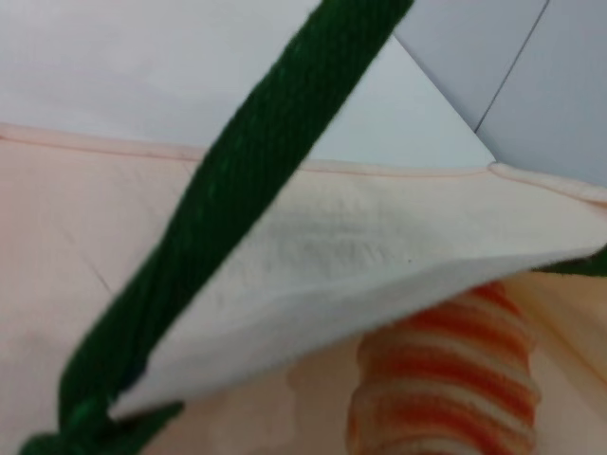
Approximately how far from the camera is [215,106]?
435 mm

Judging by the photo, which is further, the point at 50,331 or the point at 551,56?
the point at 551,56

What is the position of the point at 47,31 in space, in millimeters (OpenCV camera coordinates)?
(-202, -152, 448)

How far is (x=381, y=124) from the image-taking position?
486mm

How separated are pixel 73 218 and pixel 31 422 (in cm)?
11.8

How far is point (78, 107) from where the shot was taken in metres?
0.392

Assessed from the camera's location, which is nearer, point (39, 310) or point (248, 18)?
point (39, 310)

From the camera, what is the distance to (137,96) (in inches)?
16.46

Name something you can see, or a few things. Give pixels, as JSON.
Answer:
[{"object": "tan bread", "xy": [447, 399]}]

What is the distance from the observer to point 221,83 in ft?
1.506

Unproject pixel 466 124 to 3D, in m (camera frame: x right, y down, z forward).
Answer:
(0.144, -0.096, 0.532)

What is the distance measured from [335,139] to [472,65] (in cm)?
18.8

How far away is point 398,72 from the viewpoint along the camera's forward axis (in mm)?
564

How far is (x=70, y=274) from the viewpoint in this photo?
0.289m

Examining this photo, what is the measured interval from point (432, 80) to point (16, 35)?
1.244ft

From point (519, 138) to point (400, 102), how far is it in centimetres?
10.8

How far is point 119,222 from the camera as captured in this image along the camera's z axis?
32.1cm
